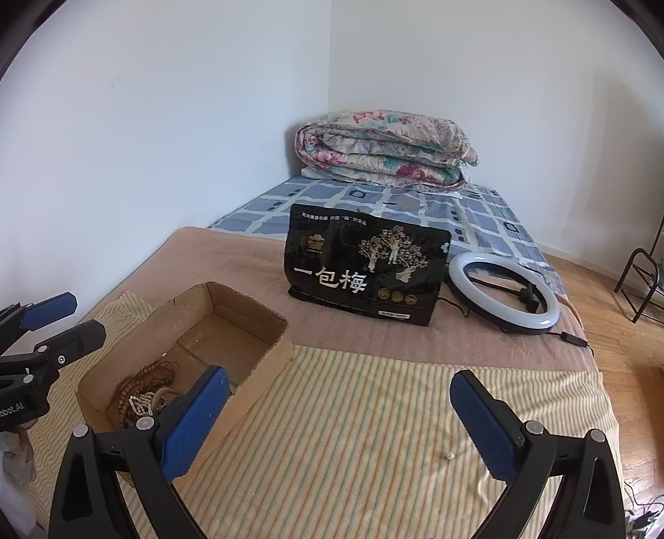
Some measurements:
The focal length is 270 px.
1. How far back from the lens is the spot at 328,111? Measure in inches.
54.2 in
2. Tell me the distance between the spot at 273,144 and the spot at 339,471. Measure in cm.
106.1 cm
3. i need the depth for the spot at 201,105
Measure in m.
0.564 m
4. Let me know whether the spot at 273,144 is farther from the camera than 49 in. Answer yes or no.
no
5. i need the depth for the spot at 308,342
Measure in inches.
14.0 in
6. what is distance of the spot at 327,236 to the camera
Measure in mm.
385 mm
